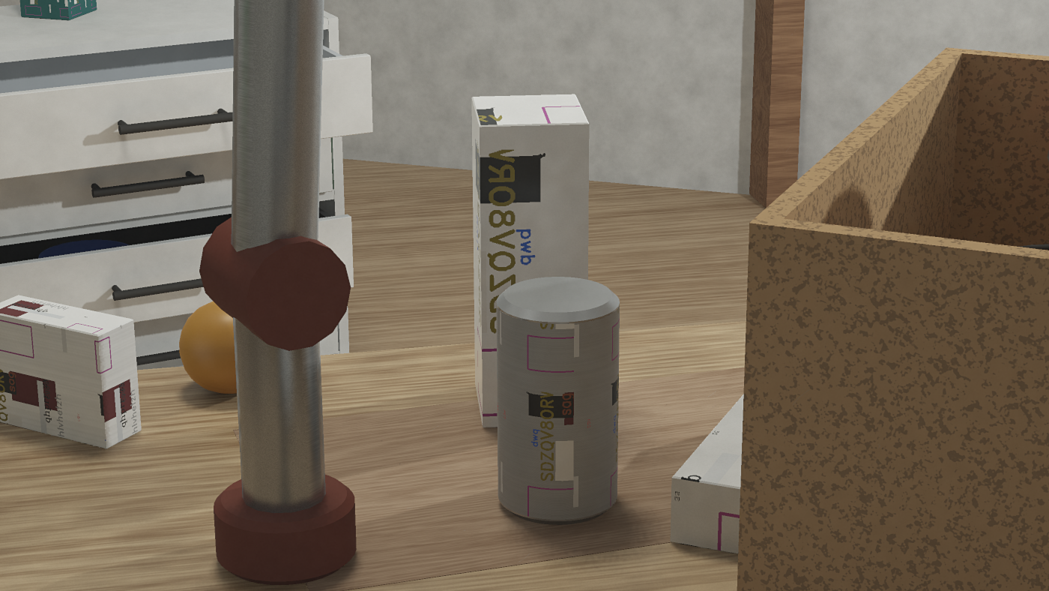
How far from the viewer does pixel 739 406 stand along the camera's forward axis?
3.849ft

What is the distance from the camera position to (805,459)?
0.917 metres

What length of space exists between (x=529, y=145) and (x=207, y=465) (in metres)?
0.262

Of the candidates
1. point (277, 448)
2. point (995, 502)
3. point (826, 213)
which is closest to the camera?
point (995, 502)

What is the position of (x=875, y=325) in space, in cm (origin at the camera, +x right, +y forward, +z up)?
(15.0, 88.4, -1.3)

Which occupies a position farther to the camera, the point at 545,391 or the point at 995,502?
the point at 545,391

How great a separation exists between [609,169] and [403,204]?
42.0cm

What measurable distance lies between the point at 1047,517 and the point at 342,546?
0.365 m

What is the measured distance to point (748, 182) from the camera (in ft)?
12.880

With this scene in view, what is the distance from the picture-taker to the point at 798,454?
0.918 m

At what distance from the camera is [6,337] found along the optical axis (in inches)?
48.40

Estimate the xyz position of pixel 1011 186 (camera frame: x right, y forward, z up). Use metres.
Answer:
(0.288, 1.219, 0.064)

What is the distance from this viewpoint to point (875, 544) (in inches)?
36.06

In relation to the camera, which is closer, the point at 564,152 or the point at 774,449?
the point at 774,449

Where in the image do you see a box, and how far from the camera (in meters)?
(68, 372), 1.212 meters

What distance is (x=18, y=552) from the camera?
3.569ft

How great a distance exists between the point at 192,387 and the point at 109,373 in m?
0.108

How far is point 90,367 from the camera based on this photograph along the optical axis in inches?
47.32
